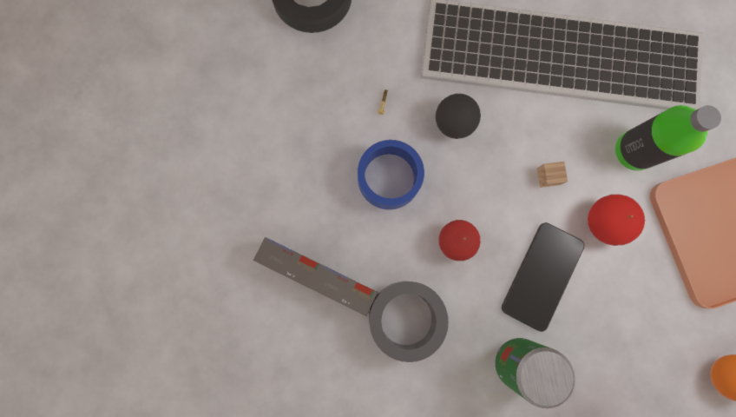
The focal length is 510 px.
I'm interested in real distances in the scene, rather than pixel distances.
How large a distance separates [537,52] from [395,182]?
0.30 meters

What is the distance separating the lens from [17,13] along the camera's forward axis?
2.627 ft

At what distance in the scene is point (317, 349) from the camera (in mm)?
739

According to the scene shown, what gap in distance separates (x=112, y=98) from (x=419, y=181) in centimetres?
49.1

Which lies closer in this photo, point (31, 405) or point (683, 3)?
point (31, 405)

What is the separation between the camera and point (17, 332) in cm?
73.6

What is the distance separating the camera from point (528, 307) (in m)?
0.74

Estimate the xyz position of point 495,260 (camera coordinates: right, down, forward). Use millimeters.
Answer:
(191, 78, 761)

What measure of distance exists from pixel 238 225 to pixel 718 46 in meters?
0.81

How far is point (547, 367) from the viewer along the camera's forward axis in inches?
24.97

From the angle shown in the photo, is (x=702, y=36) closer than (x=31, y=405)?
No

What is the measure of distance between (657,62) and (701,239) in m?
0.28

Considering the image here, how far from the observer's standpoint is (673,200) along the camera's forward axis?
0.77m

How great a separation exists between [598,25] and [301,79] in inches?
18.63

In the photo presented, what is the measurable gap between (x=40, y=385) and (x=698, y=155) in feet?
3.42

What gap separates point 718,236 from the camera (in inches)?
30.22

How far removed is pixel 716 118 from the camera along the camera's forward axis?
0.62m

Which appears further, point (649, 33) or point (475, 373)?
point (649, 33)

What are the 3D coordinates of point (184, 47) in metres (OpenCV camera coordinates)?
(-0.289, -0.253, 0.797)

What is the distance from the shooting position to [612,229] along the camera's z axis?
2.322 ft

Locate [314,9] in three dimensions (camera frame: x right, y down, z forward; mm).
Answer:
(-81, -302, 772)
